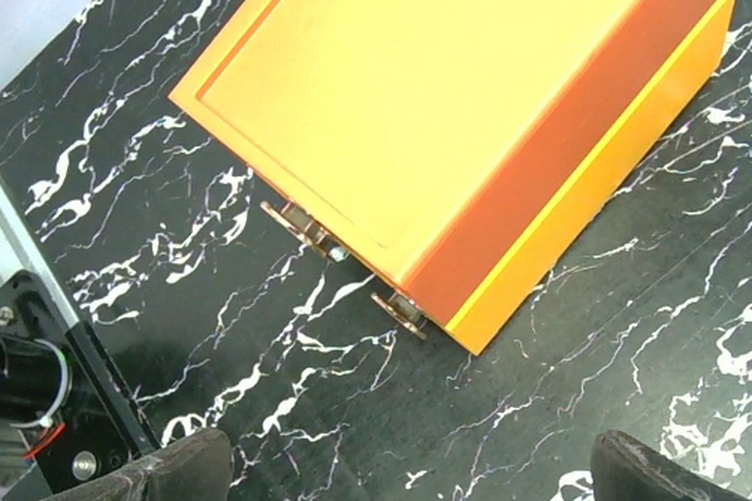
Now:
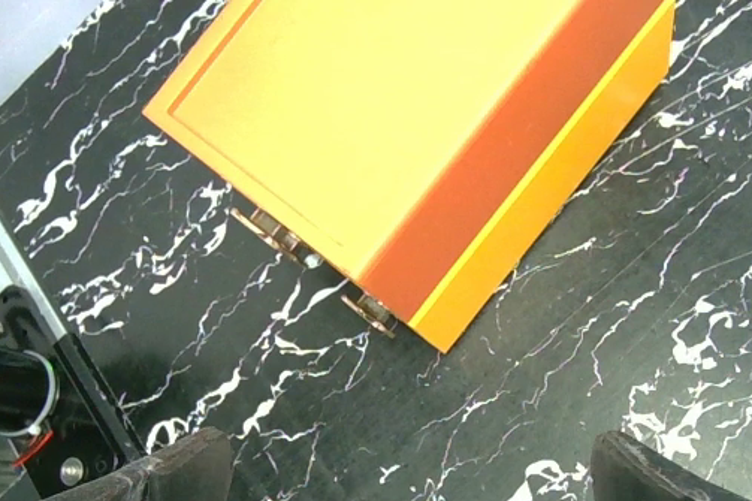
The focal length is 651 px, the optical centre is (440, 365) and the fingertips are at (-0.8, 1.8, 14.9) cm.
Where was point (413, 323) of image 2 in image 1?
[450, 327]
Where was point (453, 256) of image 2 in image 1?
[495, 258]
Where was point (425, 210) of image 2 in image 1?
[471, 210]
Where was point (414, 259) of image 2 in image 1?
[458, 262]
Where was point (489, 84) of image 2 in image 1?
[543, 78]
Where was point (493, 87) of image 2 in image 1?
[547, 82]
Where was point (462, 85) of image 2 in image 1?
[514, 79]
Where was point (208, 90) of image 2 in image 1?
[239, 74]
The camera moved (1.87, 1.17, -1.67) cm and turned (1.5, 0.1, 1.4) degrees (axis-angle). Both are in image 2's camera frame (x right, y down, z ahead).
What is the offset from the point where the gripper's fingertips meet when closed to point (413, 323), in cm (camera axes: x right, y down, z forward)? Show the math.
In image 1: (450, 327)
Lens distortion: small
With the camera's turn undone = (450, 327) rotated by (-1.5, -0.1, -1.4) degrees = (448, 344)
Shift in x = 448 − 413 = 35 px
Pixels from centre = 448 − 440 = 8 px
Depth = (focal length × move right − pixels from centre × move ahead) ÷ shift = (651 × 1.87 − 8 × (-1.67)) ÷ 35 = (1217.37 − (-13.36)) ÷ 35 = 1230.73 ÷ 35 = 35.2 cm
Right of the camera = (x − centre x) × depth ÷ focal length = (413 − 440) × 35.2 ÷ 651 = -1.5 cm
Down from the camera = (y − centre y) × depth ÷ focal length = (323 − 365) × 35.2 ÷ 651 = -2.3 cm
From the fingertips = (right, down, depth) − fingertips = (-1.5, -2.3, 35.2) − (-0.8, 1.8, 14.9) = (-0.7, -4.1, 20.3) cm
Between the fingers? no
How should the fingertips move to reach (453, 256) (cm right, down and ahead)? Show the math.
In image 1: (495, 258)
Lens distortion: small
With the camera's turn undone = (495, 258) rotated by (-1.5, -0.1, -1.4) degrees = (491, 274)
Shift in x = 491 − 453 = 38 px
Pixels from centre = 491 − 440 = 51 px
Depth = (focal length × move right − pixels from centre × move ahead) ÷ shift = (651 × 1.87 − 51 × (-1.67)) ÷ 38 = (1217.37 − (-85.17)) ÷ 38 = 1302.54 ÷ 38 = 34.3 cm
Right of the camera = (x − centre x) × depth ÷ focal length = (453 − 440) × 34.3 ÷ 651 = 0.7 cm
Down from the camera = (y − centre y) × depth ÷ focal length = (256 − 365) × 34.3 ÷ 651 = -5.7 cm
From the fingertips = (right, down, depth) − fingertips = (0.7, -5.7, 34.3) − (-0.8, 1.8, 14.9) = (1.5, -7.5, 19.4) cm
Between the fingers? no
